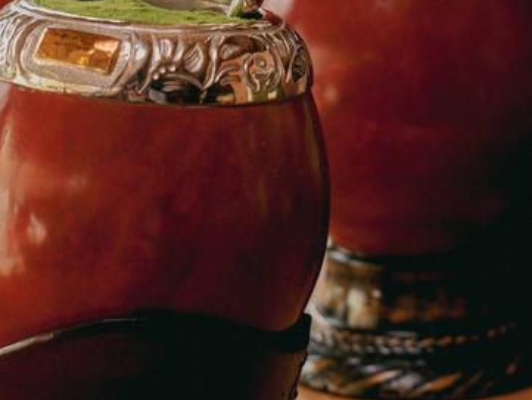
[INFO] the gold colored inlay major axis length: 0.017 m
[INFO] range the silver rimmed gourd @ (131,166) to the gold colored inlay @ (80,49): 0.028 m
